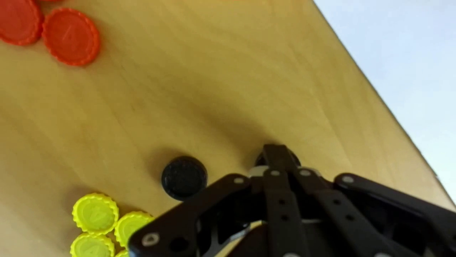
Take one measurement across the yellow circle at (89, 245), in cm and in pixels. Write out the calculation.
True size ≈ 3.1 cm
Opposite edges: (71, 245), (114, 245)
Size in the image = 114 - 71 = 43 px
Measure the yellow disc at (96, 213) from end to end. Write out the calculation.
True size ≈ 3.3 cm
Opposite edges: (72, 213), (118, 213)
Size in the image = 118 - 72 = 46 px
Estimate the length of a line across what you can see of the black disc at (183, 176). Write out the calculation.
True size ≈ 3.2 cm
Opposite edges: (164, 189), (202, 165)
Size in the image = sqrt((202 - 164)^2 + (189 - 165)^2) = 45 px
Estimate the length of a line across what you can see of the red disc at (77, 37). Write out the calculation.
True size ≈ 3.2 cm
Opposite edges: (42, 34), (99, 39)
Size in the image = sqrt((99 - 42)^2 + (39 - 34)^2) = 57 px
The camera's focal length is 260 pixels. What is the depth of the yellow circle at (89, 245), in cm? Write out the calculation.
Depth = focal length * true size / size in the image = 260 * 3.1 / 43 = 18.7 cm
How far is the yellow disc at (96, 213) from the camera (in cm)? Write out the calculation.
Depth = focal length * true size / size in the image = 260 * 3.3 / 46 = 18.7 cm
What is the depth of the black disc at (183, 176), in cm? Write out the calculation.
Depth = focal length * true size / size in the image = 260 * 3.2 / 45 = 18.5 cm
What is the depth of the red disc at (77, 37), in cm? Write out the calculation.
Depth = focal length * true size / size in the image = 260 * 3.2 / 57 = 14.6 cm
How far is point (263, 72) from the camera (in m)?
0.162
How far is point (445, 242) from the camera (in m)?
0.087
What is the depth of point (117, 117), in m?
0.172
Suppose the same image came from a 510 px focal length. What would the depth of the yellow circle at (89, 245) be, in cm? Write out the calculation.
Depth = focal length * true size / size in the image = 510 * 3.1 / 43 = 36.8 cm
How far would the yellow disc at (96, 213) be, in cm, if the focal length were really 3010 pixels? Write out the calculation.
Depth = focal length * true size / size in the image = 3010 * 3.3 / 46 = 215.9 cm
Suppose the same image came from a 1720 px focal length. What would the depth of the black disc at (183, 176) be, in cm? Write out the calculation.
Depth = focal length * true size / size in the image = 1720 * 3.2 / 45 = 122.3 cm
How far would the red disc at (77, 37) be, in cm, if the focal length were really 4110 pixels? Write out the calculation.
Depth = focal length * true size / size in the image = 4110 * 3.2 / 57 = 230.7 cm
